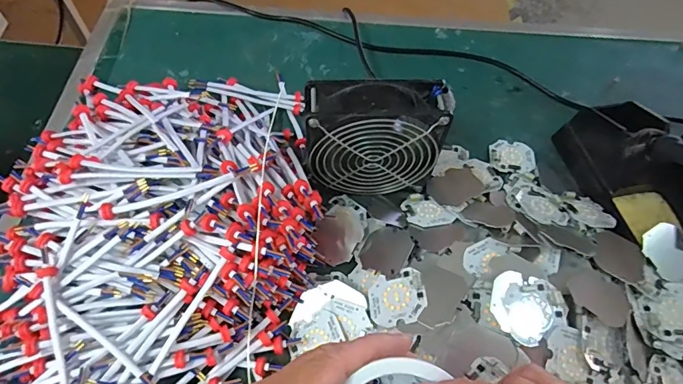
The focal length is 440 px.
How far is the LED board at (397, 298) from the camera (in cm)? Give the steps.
Opposite edges: (368, 307), (425, 291)
True size ≈ 4.8 cm
Size in pixels = √((425 - 368)² + (307 - 291)²) = 59 px
Distance = focal length · true size / size in pixels = 440 · 4.8 / 59 = 35.8 cm
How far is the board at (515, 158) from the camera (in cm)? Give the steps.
Opposite edges: (488, 156), (535, 156)
True size ≈ 5.0 cm
Size in pixels = 535 - 488 = 47 px
Distance = focal length · true size / size in pixels = 440 · 5.0 / 47 = 46.8 cm
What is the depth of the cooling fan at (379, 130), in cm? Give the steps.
Opposite edges: (305, 122), (452, 122)
True size ≈ 13.5 cm
Size in pixels = 452 - 305 = 147 px
Distance = focal length · true size / size in pixels = 440 · 13.5 / 147 = 40.4 cm
